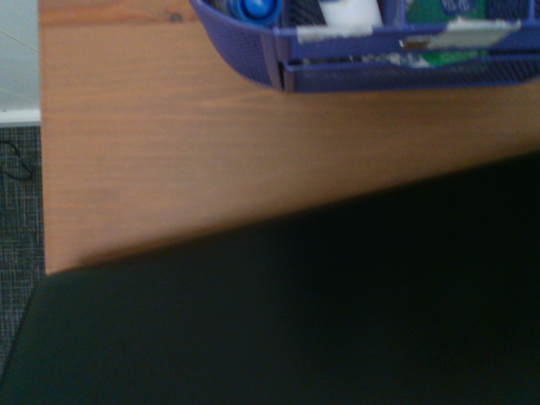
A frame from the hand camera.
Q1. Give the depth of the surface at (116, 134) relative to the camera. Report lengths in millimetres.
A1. Around 304 mm.

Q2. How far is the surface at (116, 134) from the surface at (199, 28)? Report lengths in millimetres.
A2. Around 79 mm.

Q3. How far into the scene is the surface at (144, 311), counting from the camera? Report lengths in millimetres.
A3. Around 266 mm.

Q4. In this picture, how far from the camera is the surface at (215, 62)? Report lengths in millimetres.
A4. Around 300 mm.

